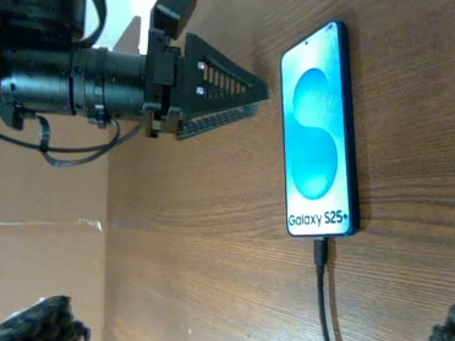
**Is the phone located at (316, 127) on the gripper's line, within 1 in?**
No

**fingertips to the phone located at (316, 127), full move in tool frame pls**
Right by 1.6 in, down by 0.9 in, forward by 8.6 in

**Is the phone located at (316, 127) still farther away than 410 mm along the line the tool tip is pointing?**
No

